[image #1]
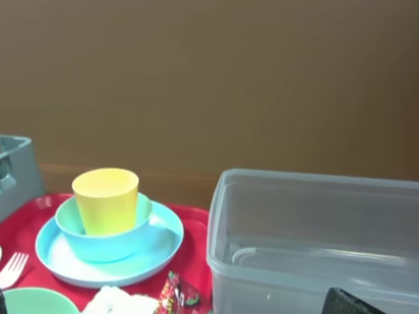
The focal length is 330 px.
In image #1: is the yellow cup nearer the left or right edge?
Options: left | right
left

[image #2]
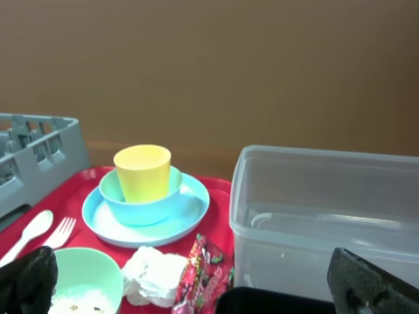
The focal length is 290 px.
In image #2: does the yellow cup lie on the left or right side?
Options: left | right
left

